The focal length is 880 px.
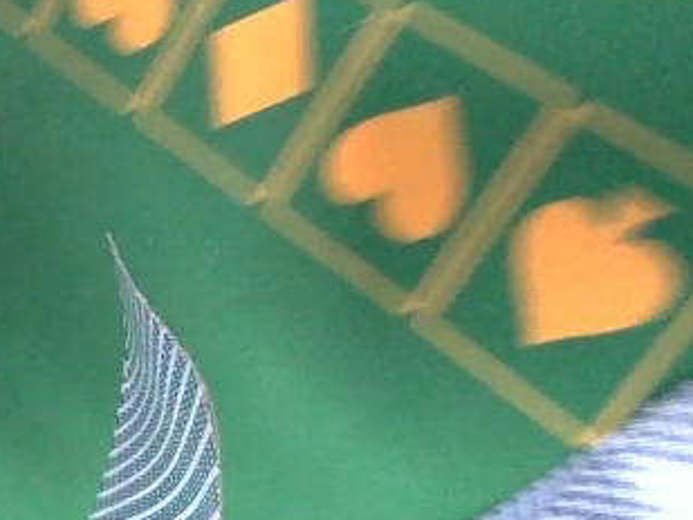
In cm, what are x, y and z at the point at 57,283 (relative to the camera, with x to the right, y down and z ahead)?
(-7.9, 0.6, 23.2)

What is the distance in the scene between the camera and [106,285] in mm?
226

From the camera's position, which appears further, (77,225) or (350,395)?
(77,225)

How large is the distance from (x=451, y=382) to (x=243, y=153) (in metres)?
0.074

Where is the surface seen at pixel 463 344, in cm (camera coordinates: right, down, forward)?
(2.4, 1.8, 19.3)

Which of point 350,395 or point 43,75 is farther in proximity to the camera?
point 43,75

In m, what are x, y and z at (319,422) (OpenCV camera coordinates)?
(-0.006, 0.037, 0.203)

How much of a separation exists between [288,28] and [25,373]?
0.381 feet

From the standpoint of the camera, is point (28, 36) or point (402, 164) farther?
point (28, 36)

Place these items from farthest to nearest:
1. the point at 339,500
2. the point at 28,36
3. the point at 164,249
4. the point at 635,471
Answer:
the point at 28,36 → the point at 164,249 → the point at 339,500 → the point at 635,471

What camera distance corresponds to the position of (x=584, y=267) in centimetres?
18.6

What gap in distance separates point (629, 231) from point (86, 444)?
141 mm

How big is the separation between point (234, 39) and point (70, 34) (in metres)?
0.052

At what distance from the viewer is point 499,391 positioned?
0.190m

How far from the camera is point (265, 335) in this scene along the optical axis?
20.9 centimetres

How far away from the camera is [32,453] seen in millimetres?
231

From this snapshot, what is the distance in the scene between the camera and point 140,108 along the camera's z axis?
0.226 m

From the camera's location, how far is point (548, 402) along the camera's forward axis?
18.6cm

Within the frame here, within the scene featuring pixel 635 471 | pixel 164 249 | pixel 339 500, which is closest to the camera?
pixel 635 471

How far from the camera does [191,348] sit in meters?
0.216

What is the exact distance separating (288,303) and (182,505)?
0.360 ft

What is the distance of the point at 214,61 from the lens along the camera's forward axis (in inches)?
8.65
